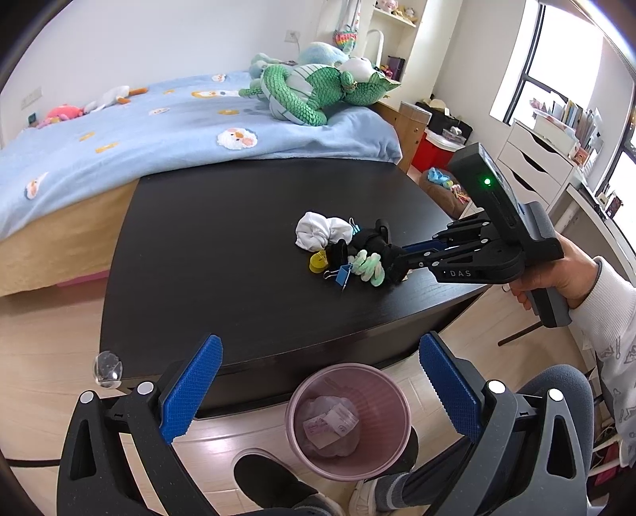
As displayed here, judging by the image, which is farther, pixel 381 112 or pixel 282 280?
pixel 381 112

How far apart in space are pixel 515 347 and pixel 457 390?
3.396ft

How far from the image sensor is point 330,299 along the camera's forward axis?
266 mm

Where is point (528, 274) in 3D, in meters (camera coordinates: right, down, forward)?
(0.175, 0.005, 0.152)

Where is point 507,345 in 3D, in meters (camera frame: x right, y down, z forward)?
(0.739, 0.305, 0.731)

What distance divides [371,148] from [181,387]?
59.8 cm

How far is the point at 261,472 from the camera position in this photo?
346mm

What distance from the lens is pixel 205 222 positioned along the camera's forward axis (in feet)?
1.005

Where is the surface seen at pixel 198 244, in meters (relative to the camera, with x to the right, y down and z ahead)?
(-0.154, -0.030, 0.279)

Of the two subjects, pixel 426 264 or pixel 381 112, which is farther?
pixel 381 112

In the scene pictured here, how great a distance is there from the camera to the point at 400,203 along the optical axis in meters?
0.437

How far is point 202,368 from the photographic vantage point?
8.8cm

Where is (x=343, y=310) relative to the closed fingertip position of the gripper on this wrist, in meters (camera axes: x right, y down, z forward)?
(0.024, 0.010, 0.129)

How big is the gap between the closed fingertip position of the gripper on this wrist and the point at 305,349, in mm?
106

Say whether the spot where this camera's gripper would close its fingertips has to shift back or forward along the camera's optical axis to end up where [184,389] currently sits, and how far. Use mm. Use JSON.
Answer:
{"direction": "back", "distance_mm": 60}

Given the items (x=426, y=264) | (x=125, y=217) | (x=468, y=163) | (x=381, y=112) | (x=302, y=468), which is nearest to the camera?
(x=468, y=163)

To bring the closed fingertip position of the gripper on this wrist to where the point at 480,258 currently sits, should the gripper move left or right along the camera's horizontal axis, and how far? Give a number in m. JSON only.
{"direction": "right", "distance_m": 0.130}

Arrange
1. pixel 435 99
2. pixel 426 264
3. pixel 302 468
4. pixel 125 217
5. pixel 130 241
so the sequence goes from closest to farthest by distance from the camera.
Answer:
1. pixel 426 264
2. pixel 130 241
3. pixel 125 217
4. pixel 302 468
5. pixel 435 99

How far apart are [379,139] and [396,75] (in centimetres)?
127.2

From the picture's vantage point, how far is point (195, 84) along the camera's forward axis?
2.919ft

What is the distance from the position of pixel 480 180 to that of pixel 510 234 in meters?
0.050

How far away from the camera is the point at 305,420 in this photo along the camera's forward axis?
0.459 metres

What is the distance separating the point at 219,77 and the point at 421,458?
1.820m

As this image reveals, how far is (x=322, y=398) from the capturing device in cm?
49.5

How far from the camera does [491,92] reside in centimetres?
103.9

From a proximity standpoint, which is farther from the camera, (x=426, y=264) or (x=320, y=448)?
(x=320, y=448)

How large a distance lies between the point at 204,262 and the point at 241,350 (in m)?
0.118
